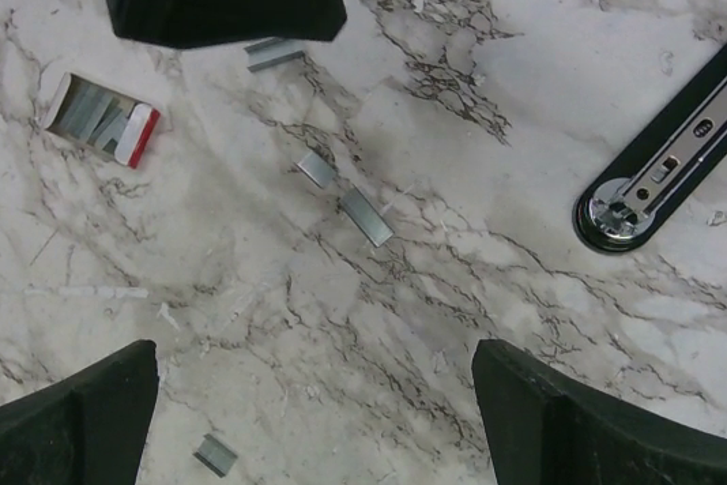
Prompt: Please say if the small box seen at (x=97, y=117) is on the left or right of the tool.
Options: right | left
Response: left

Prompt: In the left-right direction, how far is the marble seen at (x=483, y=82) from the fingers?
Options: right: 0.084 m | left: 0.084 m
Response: right: 0.084 m

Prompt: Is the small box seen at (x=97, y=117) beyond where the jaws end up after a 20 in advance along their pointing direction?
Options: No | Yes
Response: No

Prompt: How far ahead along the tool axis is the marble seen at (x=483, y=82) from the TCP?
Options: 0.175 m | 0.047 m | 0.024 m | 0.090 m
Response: 0.175 m

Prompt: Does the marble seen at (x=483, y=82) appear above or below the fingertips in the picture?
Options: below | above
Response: above

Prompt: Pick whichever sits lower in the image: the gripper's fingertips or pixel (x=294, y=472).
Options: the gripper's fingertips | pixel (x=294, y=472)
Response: pixel (x=294, y=472)

